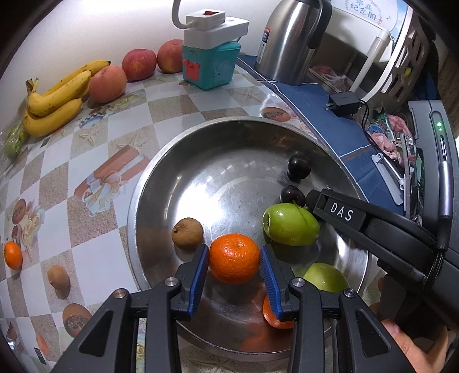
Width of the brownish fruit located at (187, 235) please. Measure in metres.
0.024 metres
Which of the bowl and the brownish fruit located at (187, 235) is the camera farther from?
The bowl
